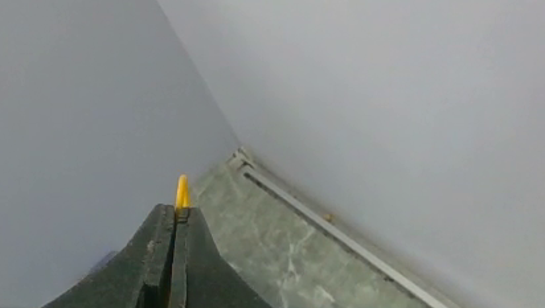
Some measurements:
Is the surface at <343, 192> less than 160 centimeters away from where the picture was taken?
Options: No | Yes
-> Yes
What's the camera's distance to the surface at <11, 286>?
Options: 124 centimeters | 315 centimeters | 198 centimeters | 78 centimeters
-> 78 centimeters
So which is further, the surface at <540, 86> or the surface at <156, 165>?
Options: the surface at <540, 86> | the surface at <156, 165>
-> the surface at <156, 165>
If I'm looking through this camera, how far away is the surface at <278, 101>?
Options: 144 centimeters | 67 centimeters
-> 67 centimeters
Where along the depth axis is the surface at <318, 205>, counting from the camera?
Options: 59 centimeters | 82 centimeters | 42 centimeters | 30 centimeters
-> 82 centimeters
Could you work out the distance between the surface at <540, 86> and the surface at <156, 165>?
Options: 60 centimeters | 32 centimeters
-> 60 centimeters
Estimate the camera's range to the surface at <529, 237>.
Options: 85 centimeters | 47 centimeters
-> 47 centimeters
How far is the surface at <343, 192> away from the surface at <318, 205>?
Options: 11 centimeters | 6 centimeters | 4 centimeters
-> 11 centimeters
